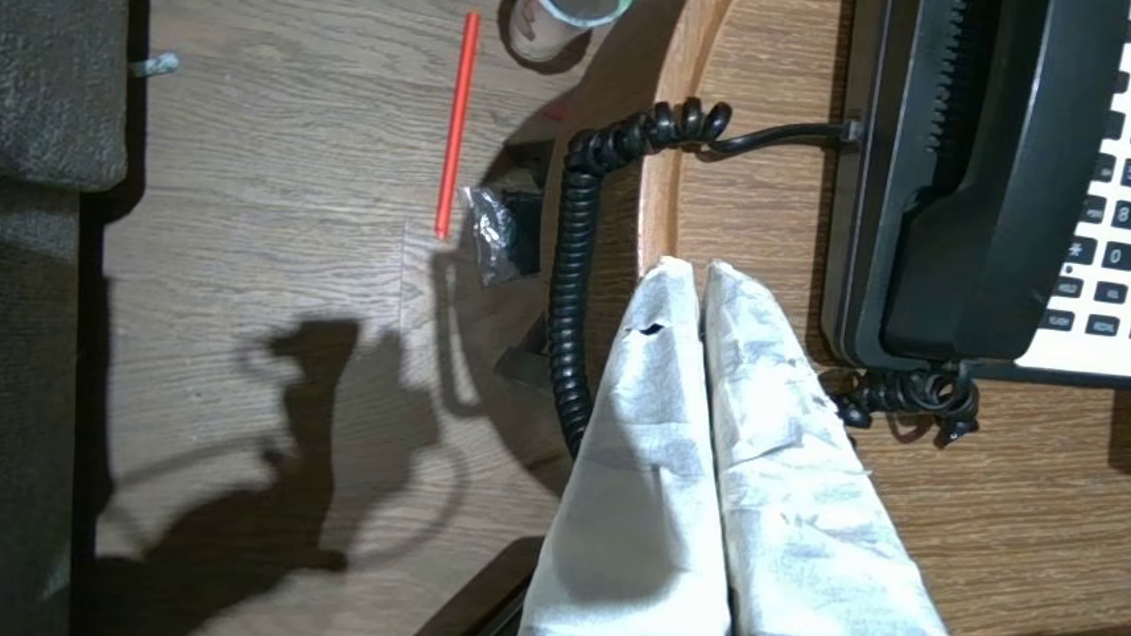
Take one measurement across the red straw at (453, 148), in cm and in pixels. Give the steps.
Physical size ≈ 24.2 cm
Opposite edges: (440, 238), (474, 12)
Size in the image = sqrt((474 - 440)^2 + (238 - 12)^2) = 229 px
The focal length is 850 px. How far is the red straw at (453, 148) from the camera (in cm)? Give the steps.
Depth = focal length * physical size / size in the image = 850 * 24.2 / 229 = 89.8 cm
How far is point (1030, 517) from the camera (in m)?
0.358
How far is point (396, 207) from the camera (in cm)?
86.9
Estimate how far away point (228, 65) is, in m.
0.817
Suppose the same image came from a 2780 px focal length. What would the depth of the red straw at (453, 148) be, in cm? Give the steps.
Depth = focal length * physical size / size in the image = 2780 * 24.2 / 229 = 293.8 cm
